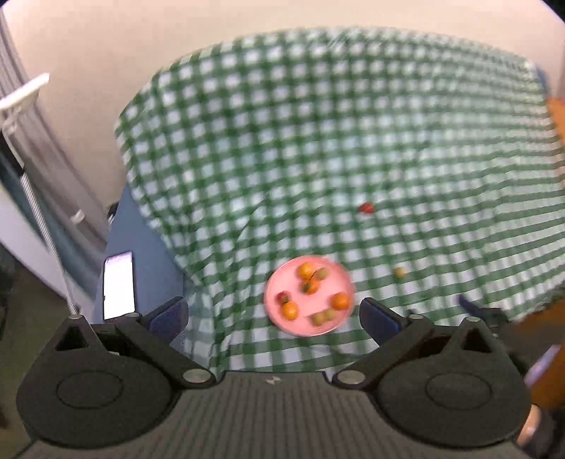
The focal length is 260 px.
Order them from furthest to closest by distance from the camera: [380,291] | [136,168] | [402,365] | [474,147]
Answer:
1. [474,147]
2. [136,168]
3. [380,291]
4. [402,365]

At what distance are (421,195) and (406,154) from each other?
0.428ft

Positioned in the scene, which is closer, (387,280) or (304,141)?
(387,280)

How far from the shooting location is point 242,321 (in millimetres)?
564

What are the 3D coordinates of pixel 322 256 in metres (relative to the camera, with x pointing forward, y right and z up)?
(0.649, 0.117, -0.055)

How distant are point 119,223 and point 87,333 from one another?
0.615m

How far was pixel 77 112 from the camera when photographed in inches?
26.83

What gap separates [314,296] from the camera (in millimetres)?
582

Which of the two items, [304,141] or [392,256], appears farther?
[304,141]

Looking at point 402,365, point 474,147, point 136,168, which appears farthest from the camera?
point 474,147

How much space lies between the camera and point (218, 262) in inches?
25.99

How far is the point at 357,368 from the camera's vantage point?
0.206 ft

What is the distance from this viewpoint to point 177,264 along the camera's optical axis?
57.9 centimetres

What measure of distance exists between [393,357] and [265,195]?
0.715m

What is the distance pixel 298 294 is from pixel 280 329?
92mm

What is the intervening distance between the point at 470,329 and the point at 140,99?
2.625 ft

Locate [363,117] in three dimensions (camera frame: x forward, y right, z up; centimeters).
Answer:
(70.4, 26.6, 35.4)

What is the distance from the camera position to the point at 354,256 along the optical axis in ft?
2.091

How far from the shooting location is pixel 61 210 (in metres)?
0.667

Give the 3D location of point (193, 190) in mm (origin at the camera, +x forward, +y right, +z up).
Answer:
(704, -231, 125)

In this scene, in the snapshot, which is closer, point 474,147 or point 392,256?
point 392,256

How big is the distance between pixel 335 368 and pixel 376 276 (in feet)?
0.780

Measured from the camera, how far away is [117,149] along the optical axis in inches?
33.44
